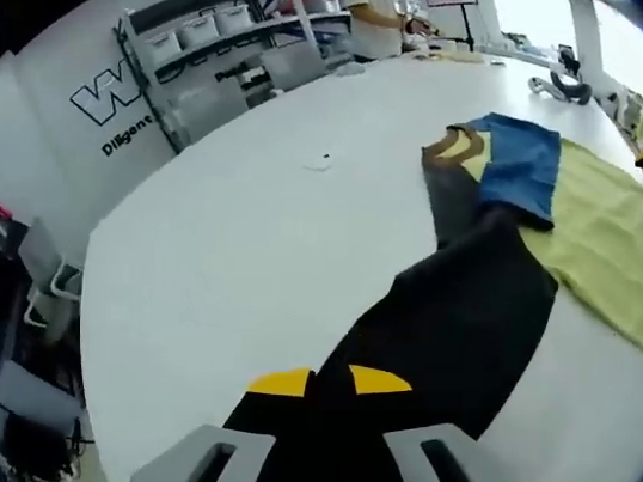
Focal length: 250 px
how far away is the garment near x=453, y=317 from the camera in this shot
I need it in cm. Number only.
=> 15
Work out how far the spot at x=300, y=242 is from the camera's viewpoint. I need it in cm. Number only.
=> 25
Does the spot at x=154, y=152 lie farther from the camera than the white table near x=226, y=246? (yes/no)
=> yes
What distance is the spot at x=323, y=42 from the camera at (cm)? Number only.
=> 256
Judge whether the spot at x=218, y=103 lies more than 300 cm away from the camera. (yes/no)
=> no
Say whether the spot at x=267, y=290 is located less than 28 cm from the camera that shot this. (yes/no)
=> yes
